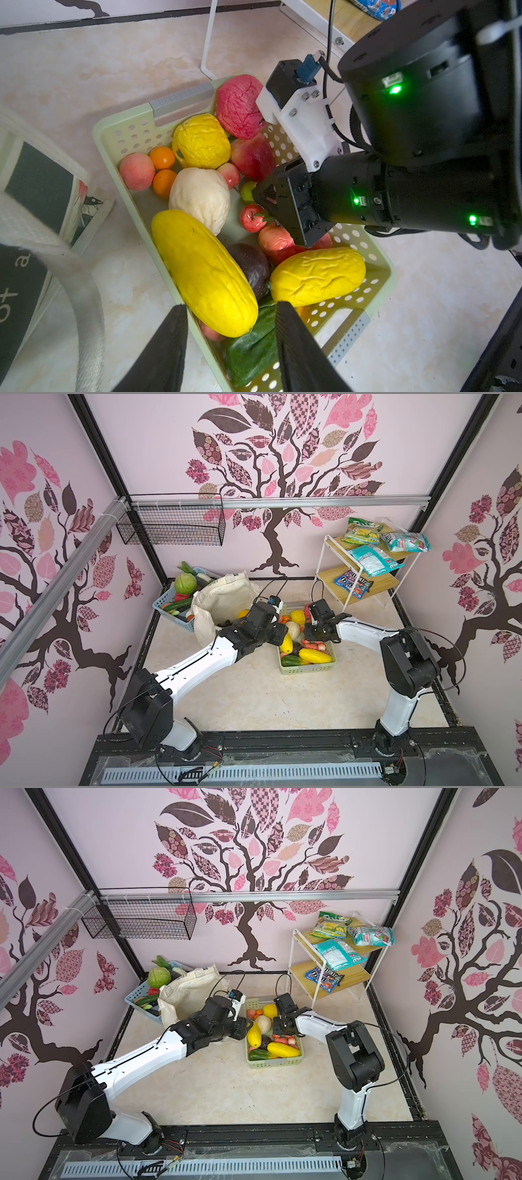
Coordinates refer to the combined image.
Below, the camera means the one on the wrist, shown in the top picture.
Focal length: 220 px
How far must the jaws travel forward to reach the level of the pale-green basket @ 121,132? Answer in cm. about 17.6 centimetres
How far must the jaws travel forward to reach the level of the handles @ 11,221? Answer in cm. about 1.5 centimetres
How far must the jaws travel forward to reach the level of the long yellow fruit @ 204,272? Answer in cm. about 7.1 centimetres
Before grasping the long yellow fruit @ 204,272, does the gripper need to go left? yes
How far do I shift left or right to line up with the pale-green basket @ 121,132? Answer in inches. left: 4.4 inches
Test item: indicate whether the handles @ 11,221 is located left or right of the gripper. left
